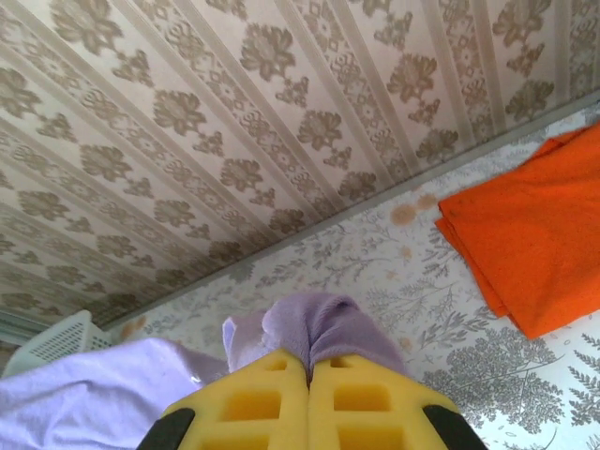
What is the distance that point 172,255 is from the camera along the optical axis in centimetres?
69.8

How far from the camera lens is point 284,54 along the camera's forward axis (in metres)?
0.438

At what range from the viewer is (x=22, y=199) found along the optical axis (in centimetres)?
55.0

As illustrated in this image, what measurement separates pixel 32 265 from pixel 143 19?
524 millimetres

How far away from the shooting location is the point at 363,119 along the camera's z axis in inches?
20.57

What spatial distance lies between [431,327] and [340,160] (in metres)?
0.277

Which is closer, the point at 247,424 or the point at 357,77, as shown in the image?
the point at 247,424

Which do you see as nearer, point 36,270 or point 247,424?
point 247,424

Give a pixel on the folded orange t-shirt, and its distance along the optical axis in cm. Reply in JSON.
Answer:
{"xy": [530, 234], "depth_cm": 43.8}

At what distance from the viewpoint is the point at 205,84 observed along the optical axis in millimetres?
454

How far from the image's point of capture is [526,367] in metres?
0.389

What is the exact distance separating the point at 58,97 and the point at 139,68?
108 millimetres

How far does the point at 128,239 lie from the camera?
2.126 ft

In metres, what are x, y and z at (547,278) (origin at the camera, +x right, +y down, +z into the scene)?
(0.274, 0.060, 0.404)

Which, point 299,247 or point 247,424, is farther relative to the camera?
point 299,247

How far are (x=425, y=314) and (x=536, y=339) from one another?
0.408ft

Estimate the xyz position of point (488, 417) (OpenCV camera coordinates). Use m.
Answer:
(0.197, 0.204, 0.383)

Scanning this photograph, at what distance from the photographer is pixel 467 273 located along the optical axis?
473 mm
